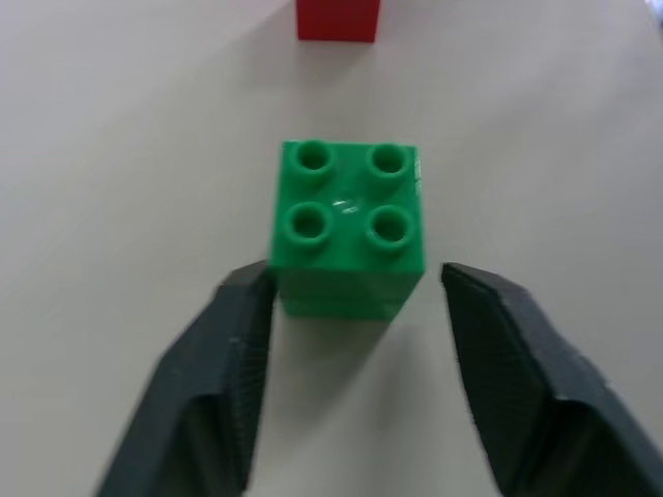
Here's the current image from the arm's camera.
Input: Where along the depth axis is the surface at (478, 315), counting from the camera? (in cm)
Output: Around 8.4 centimetres.
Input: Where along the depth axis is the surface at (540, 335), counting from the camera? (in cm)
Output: Around 6.6 centimetres.
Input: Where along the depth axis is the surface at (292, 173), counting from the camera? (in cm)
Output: Around 9.4 centimetres.
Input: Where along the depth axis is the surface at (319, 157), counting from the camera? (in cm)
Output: Around 9.6 centimetres.
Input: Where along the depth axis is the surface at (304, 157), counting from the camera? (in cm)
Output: Around 9.5 centimetres.
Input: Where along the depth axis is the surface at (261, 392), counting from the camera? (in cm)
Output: Around 8.2 centimetres.
